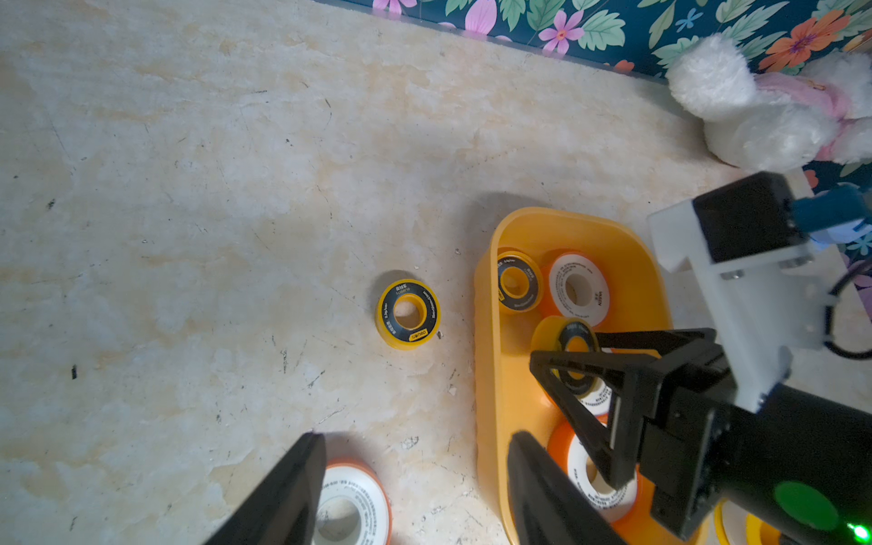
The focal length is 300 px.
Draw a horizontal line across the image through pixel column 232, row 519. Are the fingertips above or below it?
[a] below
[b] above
b
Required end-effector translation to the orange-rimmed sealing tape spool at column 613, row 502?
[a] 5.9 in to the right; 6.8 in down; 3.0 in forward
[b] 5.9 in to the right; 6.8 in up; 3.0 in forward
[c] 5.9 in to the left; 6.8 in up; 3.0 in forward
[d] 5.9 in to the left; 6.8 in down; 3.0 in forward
a
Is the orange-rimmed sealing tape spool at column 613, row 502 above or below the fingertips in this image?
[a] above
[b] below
b
